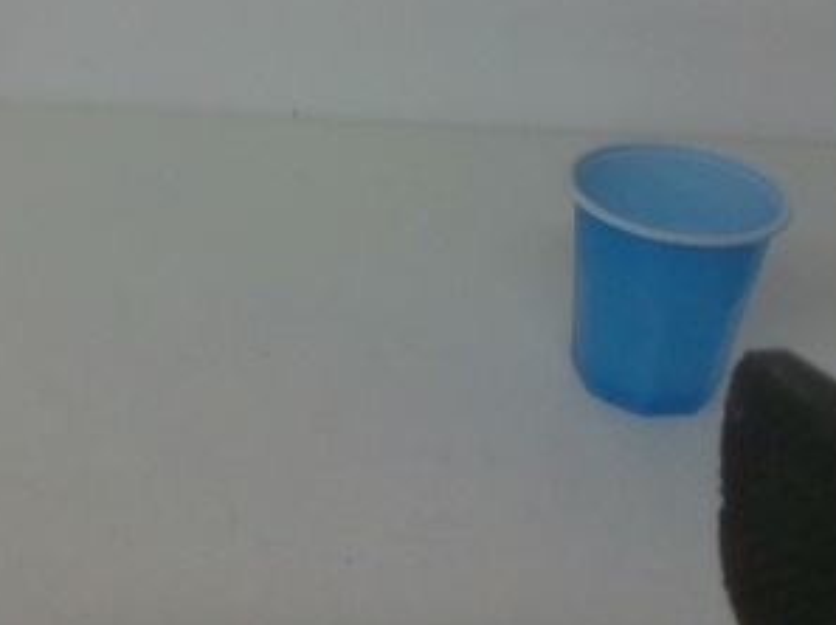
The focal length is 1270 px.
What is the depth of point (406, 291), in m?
0.50
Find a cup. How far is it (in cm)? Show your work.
Location: (651, 325)
Opposite edges: (681, 147), (681, 412)
Apparent size = 412 − 147 = 265 px
Actual size ≈ 9.2 cm
Depth = focal length × actual size ÷ apparent size = 1270 × 9.2 ÷ 265 = 44.1 cm
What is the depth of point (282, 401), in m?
0.43
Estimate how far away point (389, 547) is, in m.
0.37
